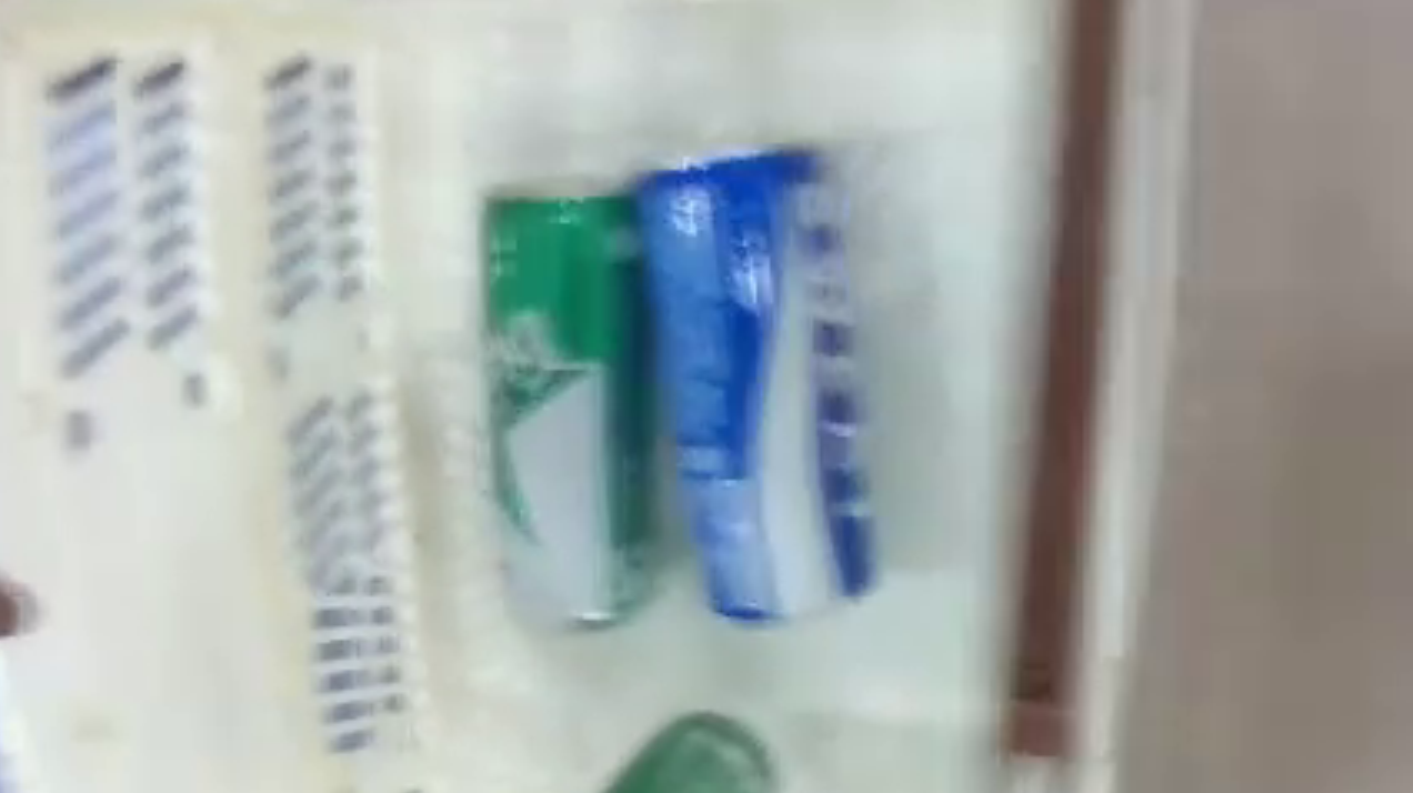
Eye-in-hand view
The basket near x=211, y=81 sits twenty-eight centimetres from the camera.
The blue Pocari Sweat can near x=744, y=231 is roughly five centimetres across.
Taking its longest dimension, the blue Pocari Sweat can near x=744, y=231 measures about twelve centimetres.
